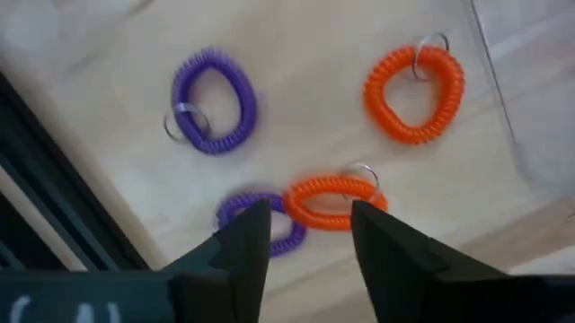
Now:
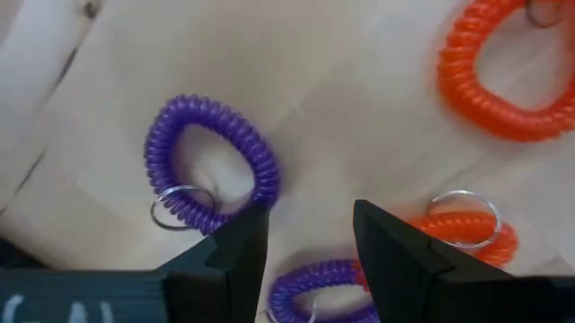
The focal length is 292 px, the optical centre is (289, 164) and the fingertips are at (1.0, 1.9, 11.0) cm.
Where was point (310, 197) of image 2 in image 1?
[269, 145]
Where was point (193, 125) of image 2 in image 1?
[213, 68]
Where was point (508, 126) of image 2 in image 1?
[398, 132]
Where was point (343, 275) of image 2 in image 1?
[277, 203]
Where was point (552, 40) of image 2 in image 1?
[427, 90]
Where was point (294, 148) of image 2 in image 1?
[269, 108]
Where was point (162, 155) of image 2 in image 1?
[186, 82]
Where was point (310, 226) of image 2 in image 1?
[263, 165]
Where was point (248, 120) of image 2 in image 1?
[248, 78]
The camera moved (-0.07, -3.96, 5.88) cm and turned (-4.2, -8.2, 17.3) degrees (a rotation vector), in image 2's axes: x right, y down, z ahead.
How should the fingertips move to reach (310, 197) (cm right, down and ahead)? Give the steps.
In image 1: (269, 145)
Lens distortion: small
With the camera's turn undone = (269, 145) rotated by (4.2, 8.2, -17.3) degrees = (302, 124)
Parallax in y = 124 - 197 = -73 px
Pixels from centre = 124 - 164 = -40 px
Depth = (focal length × move down - pixels from centre × move ahead) / parallax = (292 × (-3.96) - (-40) × 5.88) / (-73) = (-1156.32 - (-235.2)) / (-73) = -921.12 / (-73) = 12.6 cm
Right of the camera = (x - centre x) × depth / focal length = (310 - 289) × 12.6 / 292 = 0.9 cm
Down from the camera = (y - centre y) × depth / focal length = (197 - 164) × 12.6 / 292 = 1.4 cm
Offset = (right, down, depth) - fingertips = (0.9, 1.4, 12.6) - (1.0, 1.9, 11.0) = (-0.1, -0.5, 1.6) cm
Would the fingertips close on that exact spot? no
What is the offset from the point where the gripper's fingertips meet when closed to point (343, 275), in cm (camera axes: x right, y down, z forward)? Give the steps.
In image 1: (277, 203)
Lens distortion: small
With the camera's turn undone = (277, 203) rotated by (4.2, 8.2, -17.3) degrees = (327, 177)
Parallax in y = 177 - 275 = -98 px
Pixels from centre = 177 - 164 = 13 px
Depth = (focal length × move down - pixels from centre × move ahead) / parallax = (292 × (-3.96) - 13 × 5.88) / (-98) = (-1156.32 - 76.44) / (-98) = -1232.76 / (-98) = 12.6 cm
Right of the camera = (x - centre x) × depth / focal length = (343 - 289) × 12.6 / 292 = 2.3 cm
Down from the camera = (y - centre y) × depth / focal length = (275 - 164) × 12.6 / 292 = 4.8 cm
Offset = (right, down, depth) - fingertips = (2.3, 4.8, 12.6) - (1.0, 1.9, 11.0) = (1.3, 2.9, 1.6) cm
Would the fingertips close on that exact spot? no
